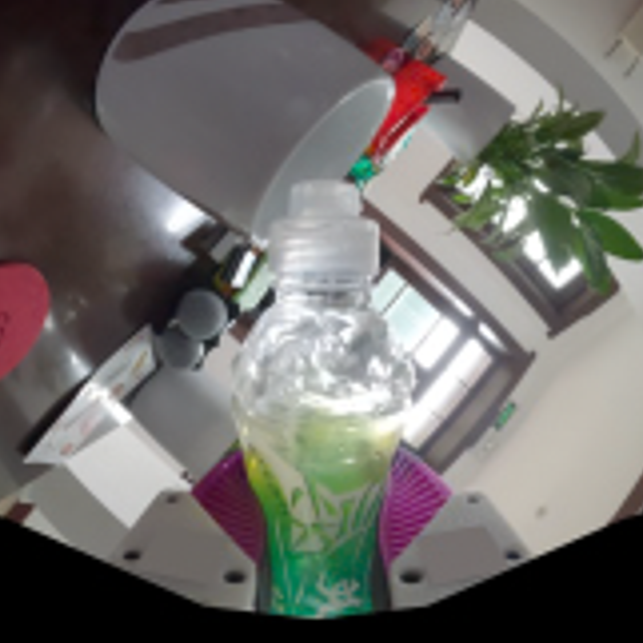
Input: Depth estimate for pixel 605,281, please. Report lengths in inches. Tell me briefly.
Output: From the viewpoint of this photo, pixel 605,281 is 19.0 inches away.
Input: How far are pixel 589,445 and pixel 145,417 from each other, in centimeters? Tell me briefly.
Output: The segment joining pixel 589,445 and pixel 145,417 has a length of 288.4 centimeters.
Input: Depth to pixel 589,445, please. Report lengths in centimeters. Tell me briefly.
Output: The z-distance from the camera to pixel 589,445 is 194.3 centimeters.
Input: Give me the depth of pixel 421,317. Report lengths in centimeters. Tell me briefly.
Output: In this image, the depth of pixel 421,317 is roughly 334.7 centimeters.
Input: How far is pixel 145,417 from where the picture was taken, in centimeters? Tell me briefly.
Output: Relative to the camera, pixel 145,417 sits at a depth of 47.3 centimeters.
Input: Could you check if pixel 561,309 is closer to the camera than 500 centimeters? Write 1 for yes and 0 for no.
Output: 1
